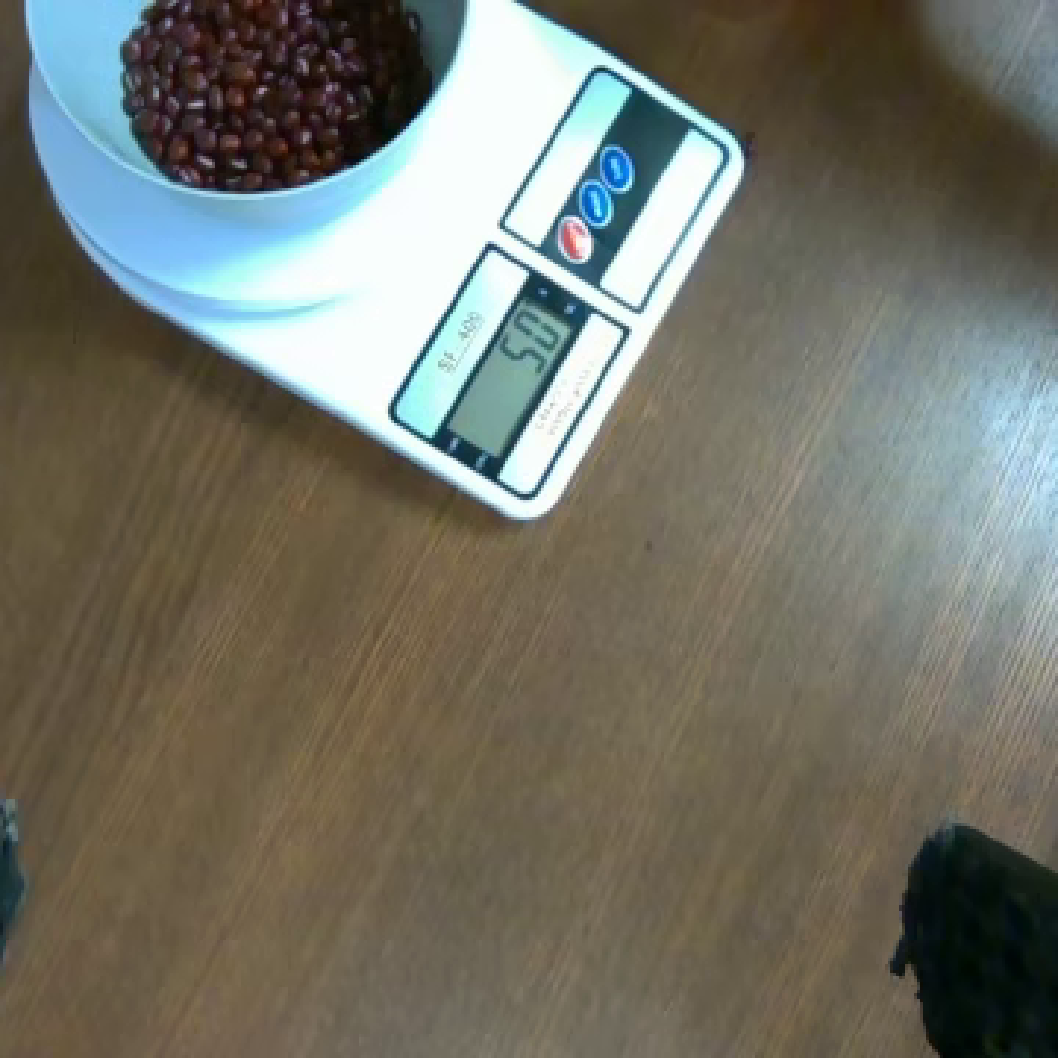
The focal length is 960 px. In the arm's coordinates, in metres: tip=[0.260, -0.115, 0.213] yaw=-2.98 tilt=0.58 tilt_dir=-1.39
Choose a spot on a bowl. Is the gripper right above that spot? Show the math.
Bowl: at (86, 54)
Going straight down, the gripper lands at: (483, 717)
Offset right in the picture ≈ -0.117 m
Offset up in the picture ≈ 0.192 m
Picture right, in the arm's axes = (cos(yaw), sin(yaw)) = (cos(-2.98), sin(-2.98)) = (-0.987, -0.161)
Picture up, in the arm's axes = (-sin(yaw), cos(yaw)) = (0.161, -0.987)
Move = offset right * picture right + offset up * picture up = -0.117 * (-0.987, -0.161) + 0.192 * (0.161, -0.987) = (0.146, -0.171) m
Target = tip + move = (0.260, -0.115) + (0.146, -0.171) = (0.406, -0.286) m
Distance to move = sqrt(0.146^2 + (-0.171)^2) = 0.225 m
Lined up (within 0.02 m)? 0.225 >= 0.02, so no
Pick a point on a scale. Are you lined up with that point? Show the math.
Scale: at (454, 312)
Going straight down, the gripper lands at: (483, 717)
Offset right in the picture ≈ -0.011 m
Offset up in the picture ≈ 0.131 m
Picture right, in the arm's axes = (cos(yaw), sin(yaw)) = (cos(-2.98), sin(-2.98)) = (-0.987, -0.161)
Picture up, in the arm's axes = (-sin(yaw), cos(yaw)) = (0.161, -0.987)
Move = offset right * picture right + offset up * picture up = -0.011 * (-0.987, -0.161) + 0.131 * (0.161, -0.987) = (0.032, -0.128) m
Target = tip + move = (0.260, -0.115) + (0.032, -0.128) = (0.292, -0.243) m
Distance to move = sqrt(0.032^2 + (-0.128)^2) = 0.132 m
Lined up (within 0.02 m)? 0.132 >= 0.02, so no
